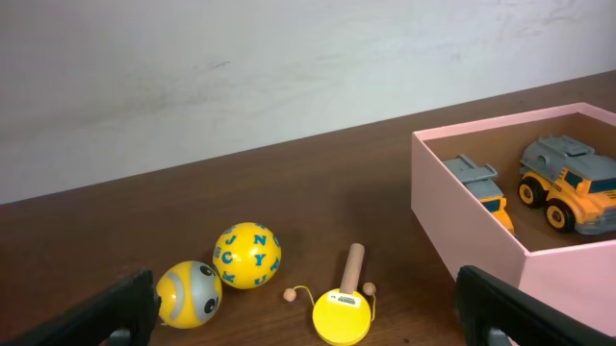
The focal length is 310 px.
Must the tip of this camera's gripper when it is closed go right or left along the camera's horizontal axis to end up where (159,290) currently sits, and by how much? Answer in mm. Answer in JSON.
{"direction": "left", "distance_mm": 126}

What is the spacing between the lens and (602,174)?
0.917ft

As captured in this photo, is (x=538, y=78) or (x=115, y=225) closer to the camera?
(x=115, y=225)

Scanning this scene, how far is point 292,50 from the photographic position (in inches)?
21.67

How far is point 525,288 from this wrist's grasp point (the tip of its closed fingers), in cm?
16.4

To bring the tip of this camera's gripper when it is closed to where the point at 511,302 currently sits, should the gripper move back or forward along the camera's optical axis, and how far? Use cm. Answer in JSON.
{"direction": "back", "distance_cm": 2.5}

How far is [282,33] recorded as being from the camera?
0.54 meters

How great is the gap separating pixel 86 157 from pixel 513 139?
679mm

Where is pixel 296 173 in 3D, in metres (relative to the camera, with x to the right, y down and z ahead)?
(-0.020, -0.001, 0.510)

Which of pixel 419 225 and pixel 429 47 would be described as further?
pixel 429 47

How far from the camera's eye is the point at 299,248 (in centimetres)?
35.8

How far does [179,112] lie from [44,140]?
240 mm

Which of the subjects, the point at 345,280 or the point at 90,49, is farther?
the point at 90,49

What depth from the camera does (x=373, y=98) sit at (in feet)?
2.03

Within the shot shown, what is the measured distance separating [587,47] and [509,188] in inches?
20.39

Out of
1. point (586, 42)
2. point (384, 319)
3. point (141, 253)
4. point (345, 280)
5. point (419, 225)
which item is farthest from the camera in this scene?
point (586, 42)

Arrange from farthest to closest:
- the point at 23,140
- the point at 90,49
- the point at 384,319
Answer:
the point at 23,140 → the point at 90,49 → the point at 384,319

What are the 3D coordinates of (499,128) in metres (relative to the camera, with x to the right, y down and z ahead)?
(0.205, -0.049, 0.335)

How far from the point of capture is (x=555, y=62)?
0.65 metres

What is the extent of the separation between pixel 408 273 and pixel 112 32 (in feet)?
1.82

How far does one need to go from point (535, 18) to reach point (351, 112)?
399mm

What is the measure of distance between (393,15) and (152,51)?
0.42 metres

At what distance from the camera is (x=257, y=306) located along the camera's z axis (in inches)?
11.69

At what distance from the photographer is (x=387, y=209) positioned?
1.292 feet

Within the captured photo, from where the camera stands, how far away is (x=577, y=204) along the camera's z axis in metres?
0.29

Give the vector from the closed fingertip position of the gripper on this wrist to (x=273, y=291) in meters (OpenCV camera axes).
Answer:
(-0.034, 0.083, 0.213)

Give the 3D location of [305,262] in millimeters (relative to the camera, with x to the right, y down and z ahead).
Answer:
(-4, 96, 337)
